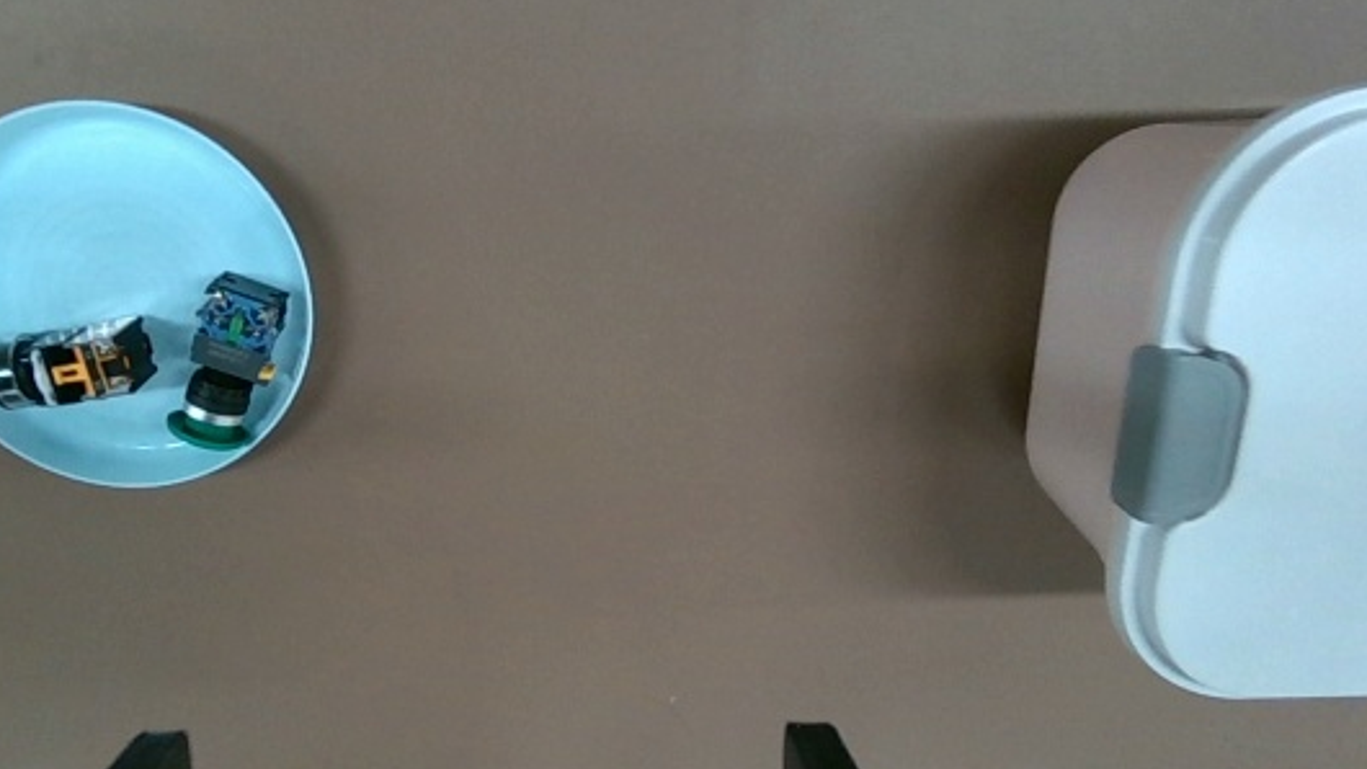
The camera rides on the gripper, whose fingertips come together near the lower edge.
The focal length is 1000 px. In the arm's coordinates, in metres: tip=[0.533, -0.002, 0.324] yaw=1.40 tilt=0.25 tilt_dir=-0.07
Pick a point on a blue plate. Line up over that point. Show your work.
Blue plate: at (76, 212)
Spot straight below the gripper: (516, 266)
Gap right in the picture ≈ -0.204 m
Gap up in the picture ≈ 0.033 m
Picture right, in the arm's axes = (cos(yaw), sin(yaw)) = (cos(1.40), sin(1.40)) = (0.170, 0.985)
Picture up, in the arm's axes = (-sin(yaw), cos(yaw)) = (-0.985, 0.170)
Move = gap right × picture right + gap up × picture up = -0.204 × (0.170, 0.985) + 0.033 × (-0.985, 0.170) = (-0.067, -0.195) m
Target = tip + move = (0.533, -0.002) + (-0.067, -0.195) = (0.466, -0.197) m
Distance to move = √((-0.067)² + (-0.195)²) = 0.206 m
Lined up before the move (within 0.02 m)? 0.206 ≥ 0.02, so no
